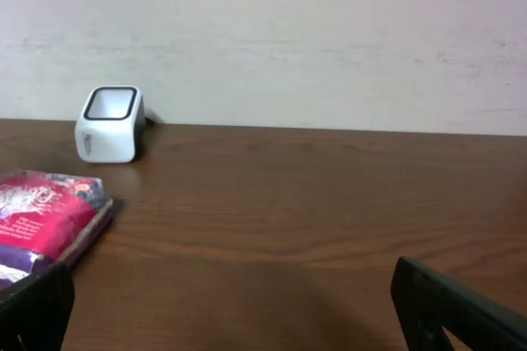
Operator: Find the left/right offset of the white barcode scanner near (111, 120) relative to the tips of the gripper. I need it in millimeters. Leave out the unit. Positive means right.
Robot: -171
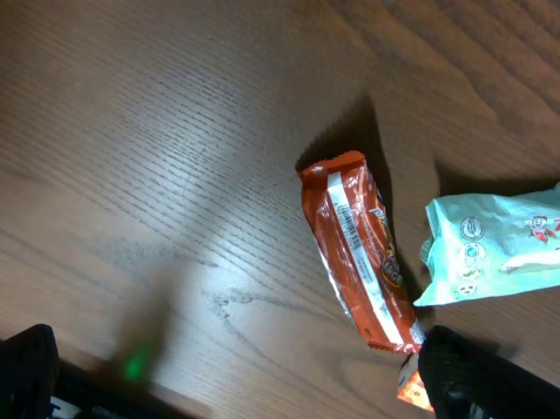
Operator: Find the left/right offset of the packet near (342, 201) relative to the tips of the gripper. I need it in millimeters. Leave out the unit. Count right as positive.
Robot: 65
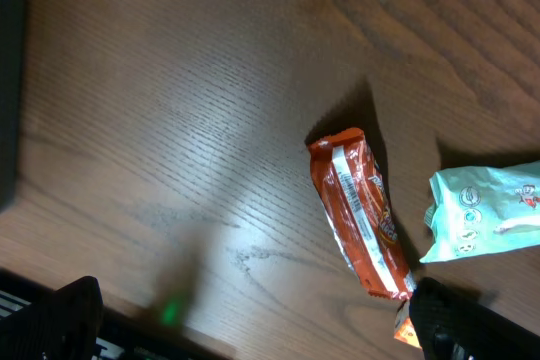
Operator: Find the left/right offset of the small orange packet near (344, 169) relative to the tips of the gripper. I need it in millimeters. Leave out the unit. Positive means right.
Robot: 65
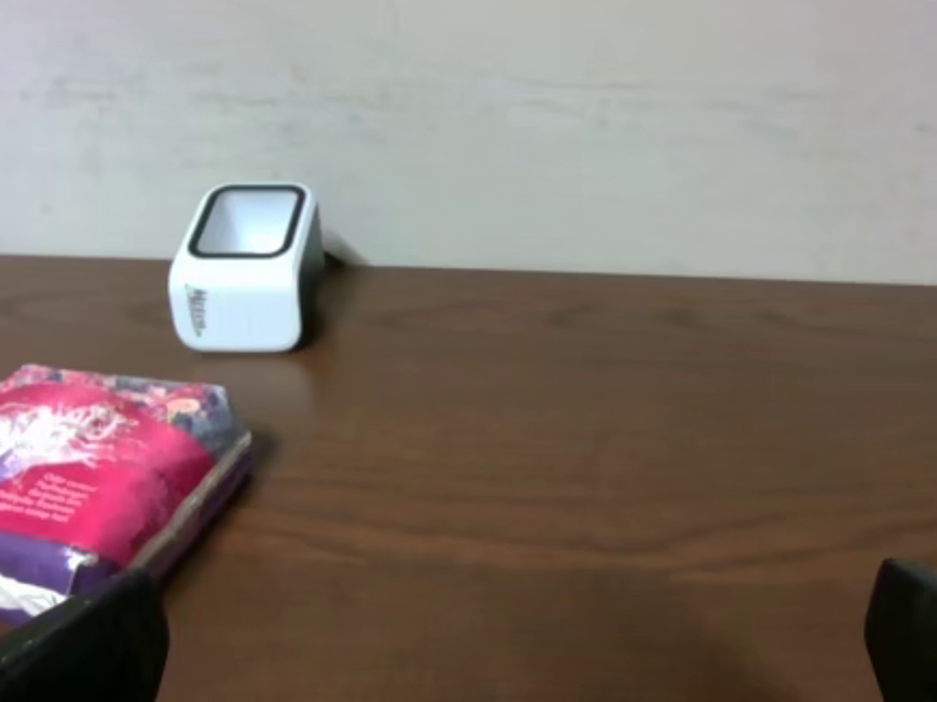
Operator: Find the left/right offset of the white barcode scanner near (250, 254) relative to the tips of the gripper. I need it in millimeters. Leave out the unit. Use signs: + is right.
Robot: -172
